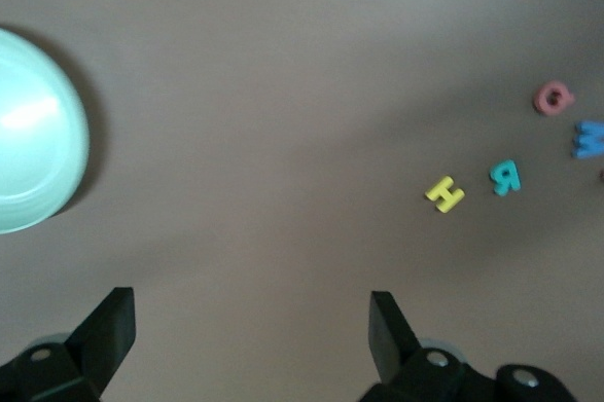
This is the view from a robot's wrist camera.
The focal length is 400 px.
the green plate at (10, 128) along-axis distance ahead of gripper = 0.228 metres
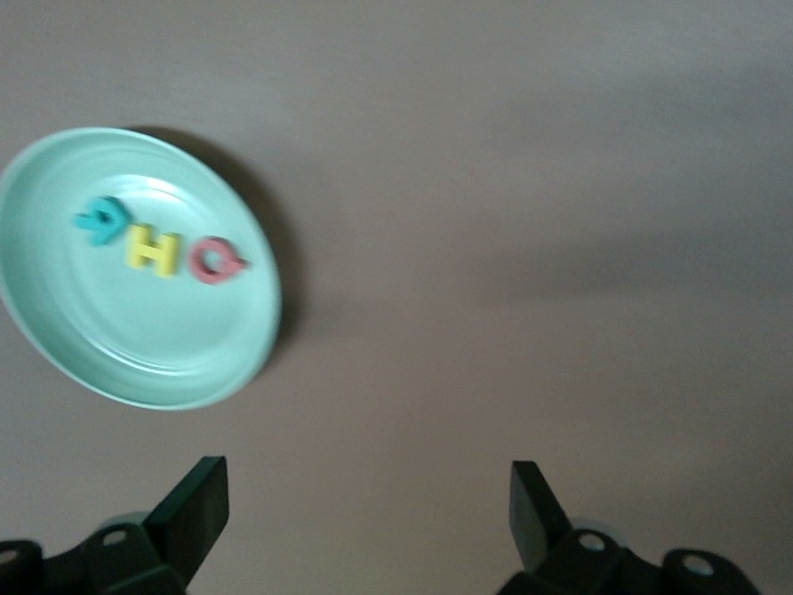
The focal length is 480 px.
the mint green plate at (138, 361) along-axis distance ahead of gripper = 0.202 metres
